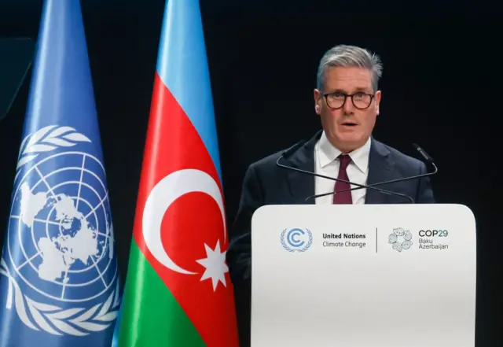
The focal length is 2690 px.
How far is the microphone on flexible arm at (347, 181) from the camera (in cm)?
734.4
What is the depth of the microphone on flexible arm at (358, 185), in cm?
707.1
